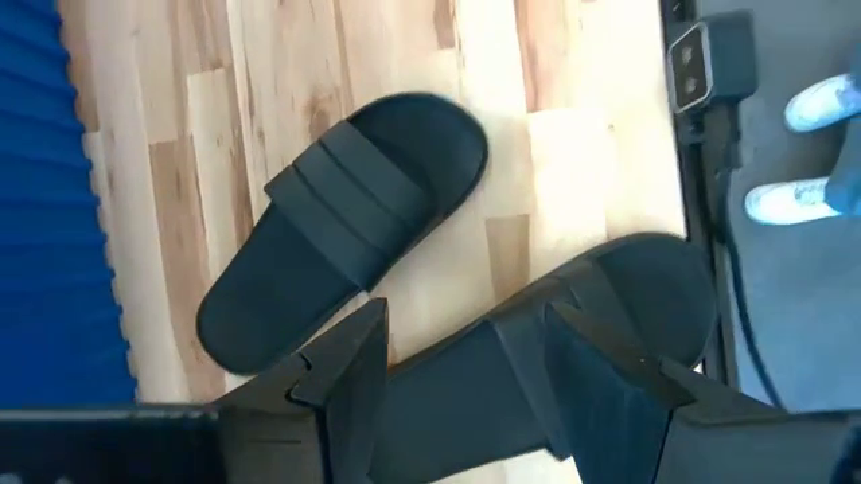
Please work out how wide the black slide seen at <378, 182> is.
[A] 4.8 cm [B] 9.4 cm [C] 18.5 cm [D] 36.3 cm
B
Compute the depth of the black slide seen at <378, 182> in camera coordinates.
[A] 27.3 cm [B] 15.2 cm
A
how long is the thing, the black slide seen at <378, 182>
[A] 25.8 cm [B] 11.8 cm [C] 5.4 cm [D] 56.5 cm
A
